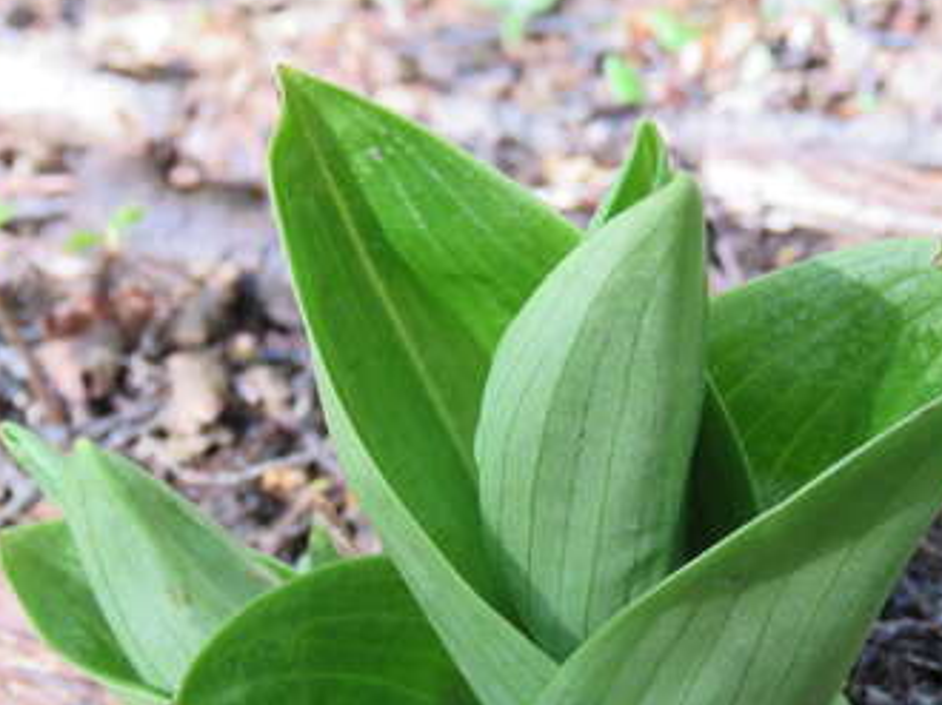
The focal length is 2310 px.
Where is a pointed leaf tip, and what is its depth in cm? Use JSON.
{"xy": [598, 418], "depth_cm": 26.8}
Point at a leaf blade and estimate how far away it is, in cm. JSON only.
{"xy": [446, 306], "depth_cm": 29.5}
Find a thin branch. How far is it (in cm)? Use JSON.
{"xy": [9, 332], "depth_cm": 43.6}
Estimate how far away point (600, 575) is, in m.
0.285
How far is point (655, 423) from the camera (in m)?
0.268
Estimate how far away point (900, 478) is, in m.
0.254
